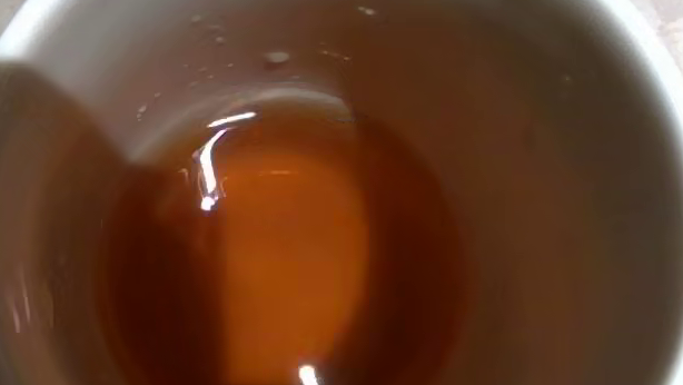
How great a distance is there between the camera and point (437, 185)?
5.60 inches

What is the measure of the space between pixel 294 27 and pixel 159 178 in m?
0.04

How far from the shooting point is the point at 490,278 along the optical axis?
133 millimetres

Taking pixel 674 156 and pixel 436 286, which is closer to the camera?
pixel 674 156

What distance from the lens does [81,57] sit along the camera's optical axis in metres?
0.10

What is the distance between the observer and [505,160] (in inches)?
4.98

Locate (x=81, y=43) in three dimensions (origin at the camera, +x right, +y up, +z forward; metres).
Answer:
(-0.037, 0.021, 0.097)

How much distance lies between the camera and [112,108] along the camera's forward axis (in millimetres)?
115

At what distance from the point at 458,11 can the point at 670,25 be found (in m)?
0.13

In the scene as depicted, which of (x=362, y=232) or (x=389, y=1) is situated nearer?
(x=389, y=1)

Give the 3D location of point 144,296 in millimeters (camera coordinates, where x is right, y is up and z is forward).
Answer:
(-39, -21, 139)

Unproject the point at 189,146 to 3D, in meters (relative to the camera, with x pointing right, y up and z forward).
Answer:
(-0.030, 0.009, 0.141)

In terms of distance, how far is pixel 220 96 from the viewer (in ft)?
0.45

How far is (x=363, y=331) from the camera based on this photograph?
0.484ft

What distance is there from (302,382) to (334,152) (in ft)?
0.15

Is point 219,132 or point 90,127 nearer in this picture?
point 90,127

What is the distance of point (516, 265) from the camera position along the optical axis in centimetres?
12.7

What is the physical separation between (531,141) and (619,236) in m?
0.02

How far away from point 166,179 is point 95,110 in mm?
33

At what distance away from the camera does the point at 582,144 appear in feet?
0.37

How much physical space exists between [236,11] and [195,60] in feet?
0.04
